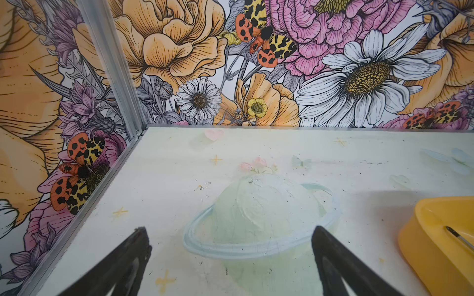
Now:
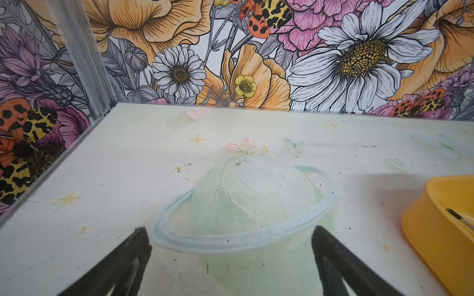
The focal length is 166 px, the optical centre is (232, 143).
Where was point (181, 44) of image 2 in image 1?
[200, 77]
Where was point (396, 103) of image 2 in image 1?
[408, 117]
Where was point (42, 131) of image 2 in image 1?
[95, 155]
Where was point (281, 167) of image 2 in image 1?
[289, 185]
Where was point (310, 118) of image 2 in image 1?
[318, 135]
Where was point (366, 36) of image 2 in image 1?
[369, 59]
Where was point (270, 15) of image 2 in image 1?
[277, 49]
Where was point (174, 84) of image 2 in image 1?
[194, 109]
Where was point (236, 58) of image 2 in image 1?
[248, 85]
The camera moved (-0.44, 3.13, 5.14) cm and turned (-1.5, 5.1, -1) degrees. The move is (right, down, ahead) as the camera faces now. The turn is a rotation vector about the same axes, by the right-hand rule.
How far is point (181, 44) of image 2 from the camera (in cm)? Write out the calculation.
Match in image 1: (200, 77)
Lens distortion: small, but non-square pixels can throw off triangulation
Estimated depth ≈ 38.1 cm
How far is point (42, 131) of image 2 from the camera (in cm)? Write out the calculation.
Match in image 1: (95, 155)
Lens distortion: small
With the camera's turn undone = (95, 155) rotated by (1.5, -5.1, 1) degrees = (68, 149)
Shift in x = 68 - 42 = 26 px
Pixels from centre = 68 - 232 = -164 px
Depth = (focal length × move right - pixels from centre × move ahead) / shift = (166 × (-0.44) - (-164) × 5.14) / 26 = (-73.04 - (-842.96)) / 26 = 769.92 / 26 = 29.6 cm
